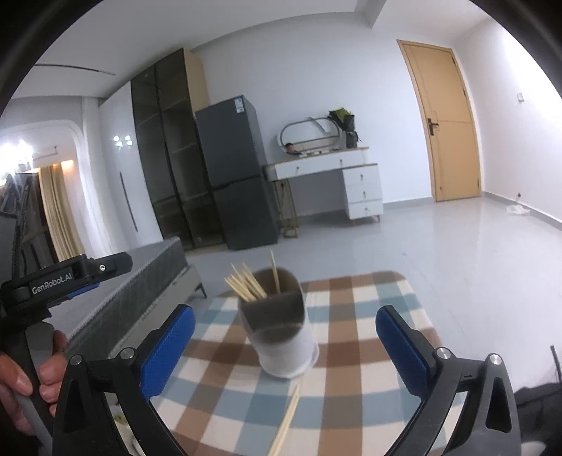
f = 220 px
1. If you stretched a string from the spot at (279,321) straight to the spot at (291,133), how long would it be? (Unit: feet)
7.0
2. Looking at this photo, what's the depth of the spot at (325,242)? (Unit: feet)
5.9
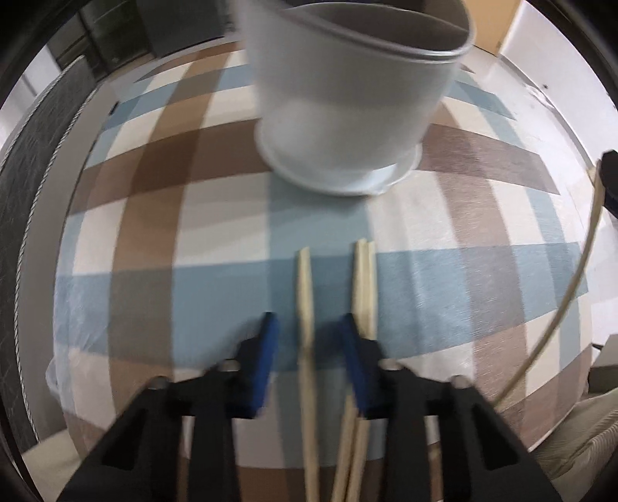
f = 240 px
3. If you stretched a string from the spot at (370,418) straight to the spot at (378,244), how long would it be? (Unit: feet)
0.3
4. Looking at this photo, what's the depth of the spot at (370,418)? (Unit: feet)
0.2
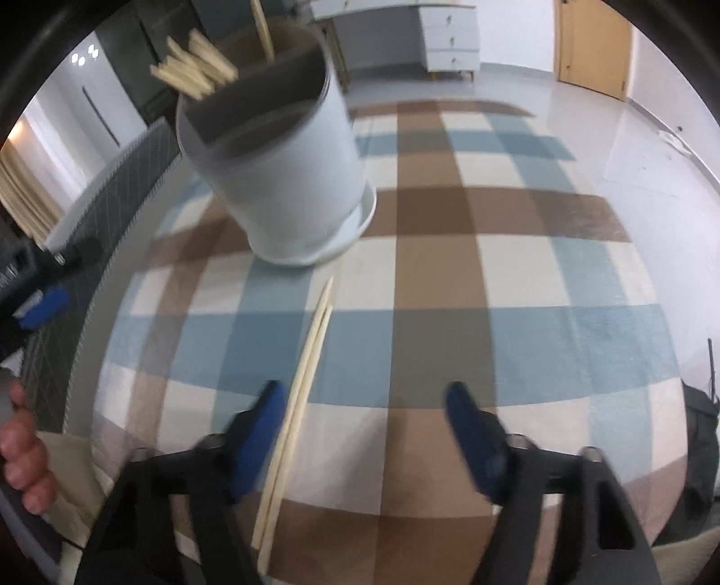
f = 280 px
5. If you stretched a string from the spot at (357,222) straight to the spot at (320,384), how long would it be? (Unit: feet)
0.4
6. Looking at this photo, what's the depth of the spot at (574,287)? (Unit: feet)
0.5
